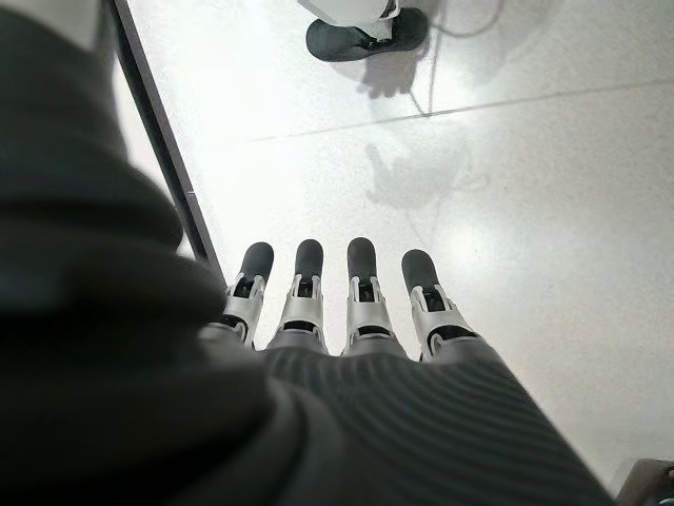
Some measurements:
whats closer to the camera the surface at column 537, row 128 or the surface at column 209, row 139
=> the surface at column 537, row 128
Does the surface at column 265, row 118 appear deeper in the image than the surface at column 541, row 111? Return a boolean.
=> true
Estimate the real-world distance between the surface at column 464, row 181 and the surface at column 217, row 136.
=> 0.472 m
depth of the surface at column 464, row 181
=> 0.526 m
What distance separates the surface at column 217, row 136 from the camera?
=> 0.628 m
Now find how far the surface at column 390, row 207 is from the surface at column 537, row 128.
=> 0.245 m
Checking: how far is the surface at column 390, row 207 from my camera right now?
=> 0.587 m
